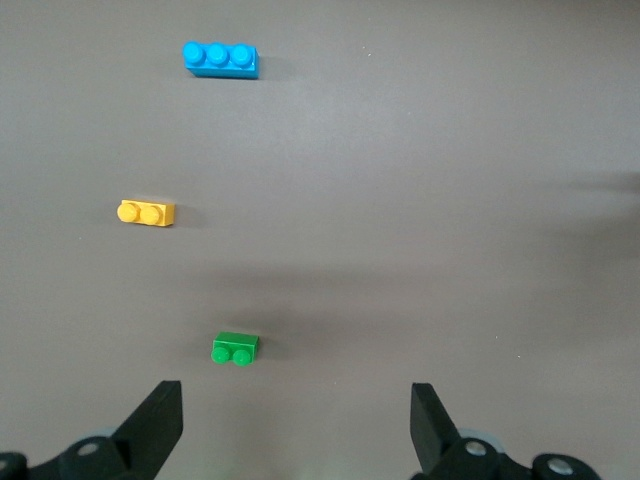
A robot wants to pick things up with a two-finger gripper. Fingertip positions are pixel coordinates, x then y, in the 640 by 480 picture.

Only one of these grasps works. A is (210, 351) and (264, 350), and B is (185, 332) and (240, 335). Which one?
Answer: A

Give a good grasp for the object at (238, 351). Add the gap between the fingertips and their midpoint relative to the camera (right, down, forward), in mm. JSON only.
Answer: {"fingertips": [[209, 344], [263, 347]], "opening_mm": 84, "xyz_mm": [-135, 160, 606]}

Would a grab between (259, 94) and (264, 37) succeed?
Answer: No

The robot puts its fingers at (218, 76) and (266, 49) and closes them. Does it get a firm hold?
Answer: No

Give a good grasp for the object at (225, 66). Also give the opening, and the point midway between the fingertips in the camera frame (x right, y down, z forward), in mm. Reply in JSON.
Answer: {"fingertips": [[223, 81], [224, 41]], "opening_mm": 53, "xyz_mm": [-139, -256, 540]}

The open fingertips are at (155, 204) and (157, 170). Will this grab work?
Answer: No

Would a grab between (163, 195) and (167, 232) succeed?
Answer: Yes

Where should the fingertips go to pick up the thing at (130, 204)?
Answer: [[147, 228], [150, 194]]

